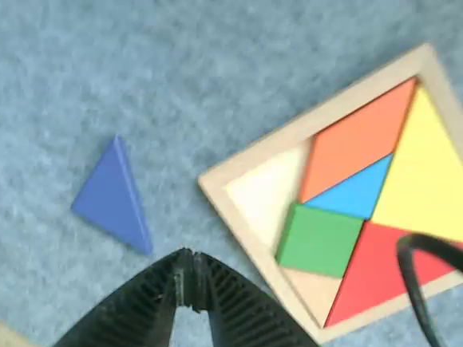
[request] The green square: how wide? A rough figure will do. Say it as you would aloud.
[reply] Four centimetres
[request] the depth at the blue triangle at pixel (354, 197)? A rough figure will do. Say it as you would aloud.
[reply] Seventeen centimetres
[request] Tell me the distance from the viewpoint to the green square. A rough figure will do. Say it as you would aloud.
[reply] Eighteen centimetres
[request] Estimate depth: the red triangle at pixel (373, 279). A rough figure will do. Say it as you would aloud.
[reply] Nineteen centimetres
